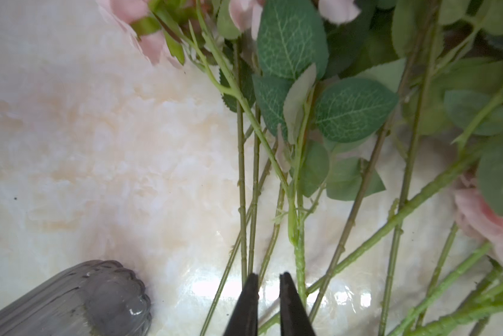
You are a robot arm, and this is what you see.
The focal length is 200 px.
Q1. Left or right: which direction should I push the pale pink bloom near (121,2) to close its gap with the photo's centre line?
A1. right

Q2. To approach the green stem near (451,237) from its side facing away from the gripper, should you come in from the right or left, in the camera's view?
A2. right

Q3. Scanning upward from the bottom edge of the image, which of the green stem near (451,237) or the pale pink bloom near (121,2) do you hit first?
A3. the green stem

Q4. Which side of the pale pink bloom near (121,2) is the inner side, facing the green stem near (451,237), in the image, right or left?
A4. right

